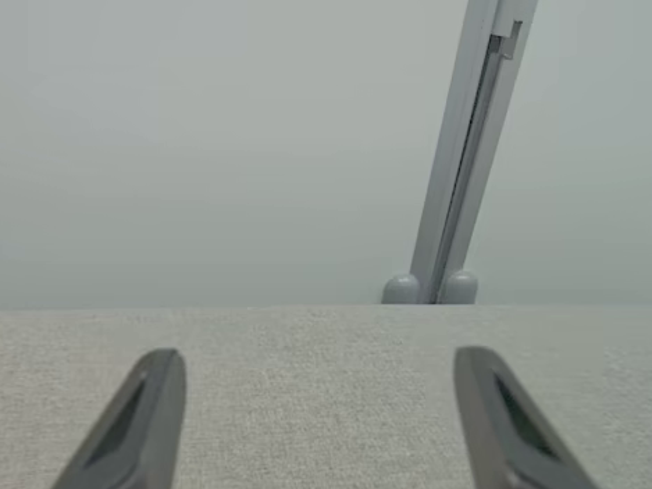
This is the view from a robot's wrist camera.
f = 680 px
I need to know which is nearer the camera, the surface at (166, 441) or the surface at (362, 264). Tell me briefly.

The surface at (166, 441), it seems.

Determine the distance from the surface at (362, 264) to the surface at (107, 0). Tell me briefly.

Just about 33.9 cm.

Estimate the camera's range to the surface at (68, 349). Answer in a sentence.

The depth is 33.5 cm.

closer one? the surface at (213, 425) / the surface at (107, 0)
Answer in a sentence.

It's the surface at (213, 425).

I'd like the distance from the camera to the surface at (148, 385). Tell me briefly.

Somewhere near 9.4 cm.

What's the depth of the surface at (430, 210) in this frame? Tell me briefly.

Somewhere near 71.5 cm.

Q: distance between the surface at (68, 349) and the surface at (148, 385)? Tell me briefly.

Roughly 26.4 cm in a straight line.

